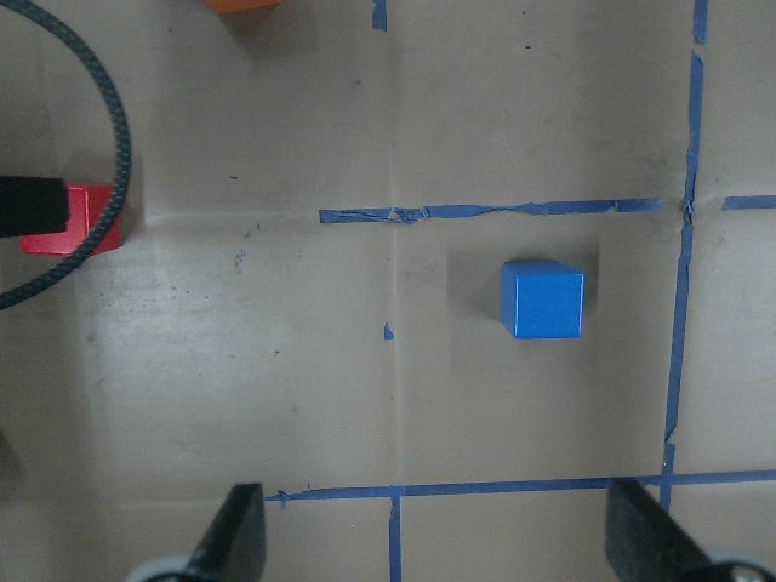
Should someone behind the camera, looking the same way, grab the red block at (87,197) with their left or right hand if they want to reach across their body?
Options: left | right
right
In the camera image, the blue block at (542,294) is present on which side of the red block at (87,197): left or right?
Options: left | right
right
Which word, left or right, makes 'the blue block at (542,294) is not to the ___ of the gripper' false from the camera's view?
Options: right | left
right
